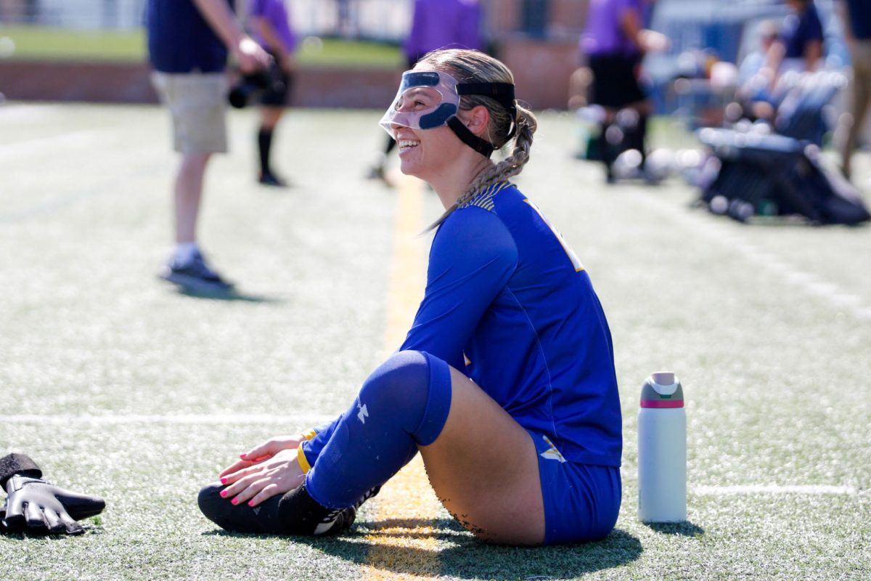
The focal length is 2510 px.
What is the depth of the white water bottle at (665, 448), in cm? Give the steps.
Edge pixels: (662, 371), (661, 523)
Physical size ~ 38.7 cm
Size in pixels = sqrt((662 - 661)**2 + (523 - 371)**2) = 152 px
Depth = focal length * physical size / size in pixels = 2510 * 38.7 / 152 = 639.1 cm
